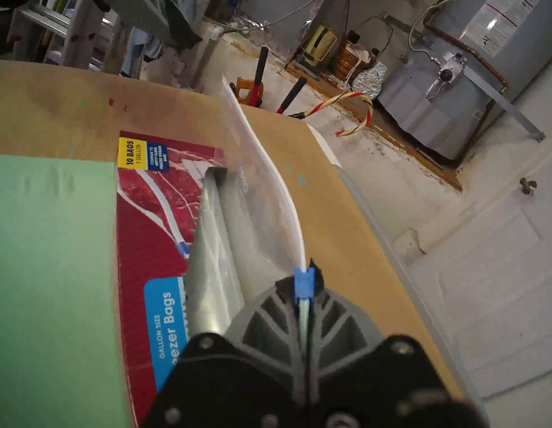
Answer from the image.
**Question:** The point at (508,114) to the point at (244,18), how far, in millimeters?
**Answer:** 1477 mm

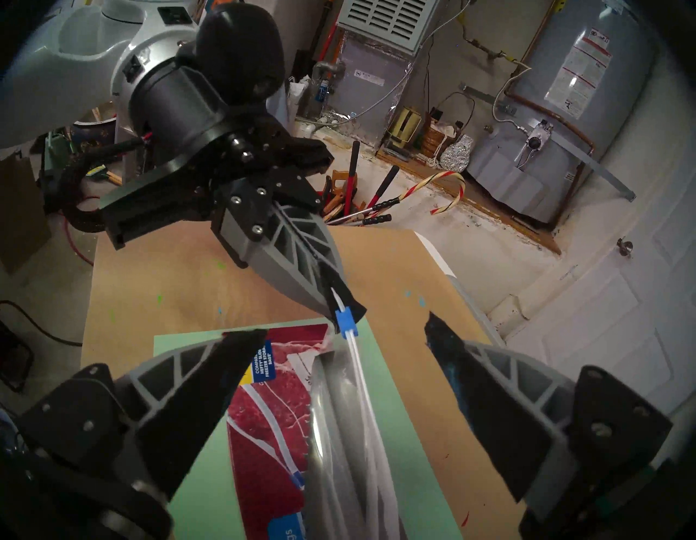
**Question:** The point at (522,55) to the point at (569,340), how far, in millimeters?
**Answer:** 1557 mm

